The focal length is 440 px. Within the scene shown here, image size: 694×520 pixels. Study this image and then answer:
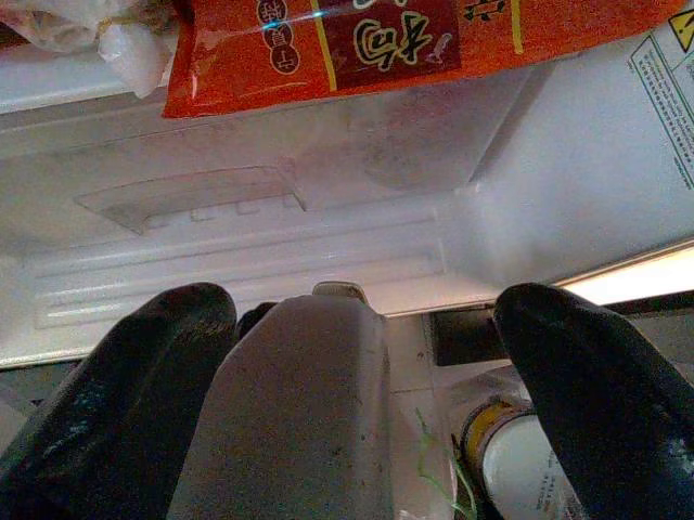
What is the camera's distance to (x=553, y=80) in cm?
20.7

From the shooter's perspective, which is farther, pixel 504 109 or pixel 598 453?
pixel 504 109

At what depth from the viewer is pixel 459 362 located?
490mm

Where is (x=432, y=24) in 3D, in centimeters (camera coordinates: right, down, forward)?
(3.5, -9.6, 18.2)

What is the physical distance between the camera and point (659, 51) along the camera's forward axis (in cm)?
14.2

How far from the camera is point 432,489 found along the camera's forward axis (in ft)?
1.63

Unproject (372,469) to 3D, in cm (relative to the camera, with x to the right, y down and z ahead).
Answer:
(0.6, 4.9, 10.1)

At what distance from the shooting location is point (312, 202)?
42.8cm

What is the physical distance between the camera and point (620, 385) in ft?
0.21

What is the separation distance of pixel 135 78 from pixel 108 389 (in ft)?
0.60

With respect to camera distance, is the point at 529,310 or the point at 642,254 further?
the point at 642,254

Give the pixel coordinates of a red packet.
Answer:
[359, 42]

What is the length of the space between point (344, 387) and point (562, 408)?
0.06 meters

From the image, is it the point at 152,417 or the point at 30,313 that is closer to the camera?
the point at 152,417

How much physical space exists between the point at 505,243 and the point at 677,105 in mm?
224

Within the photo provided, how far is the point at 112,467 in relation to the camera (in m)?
0.06

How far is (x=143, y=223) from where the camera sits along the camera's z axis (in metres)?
0.45

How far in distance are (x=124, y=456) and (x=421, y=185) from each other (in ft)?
1.25
